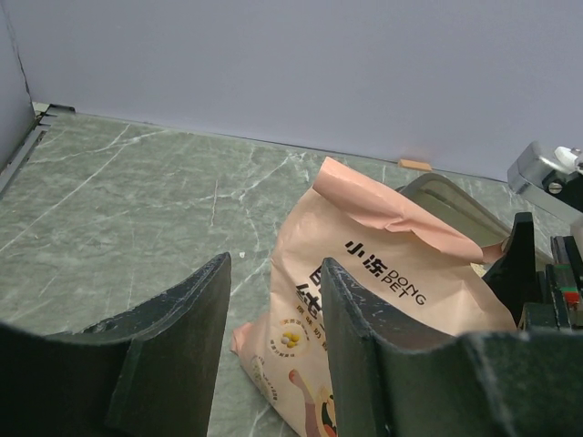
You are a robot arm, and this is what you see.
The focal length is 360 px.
Query: What's the depth of the surface at (391, 144) in this frame?
Result: 76 centimetres
Query: What's the depth of the bag at (392, 273) in this frame?
Result: 26 centimetres
Query: What's the depth of the surface at (19, 231) in this frame?
Result: 45 centimetres
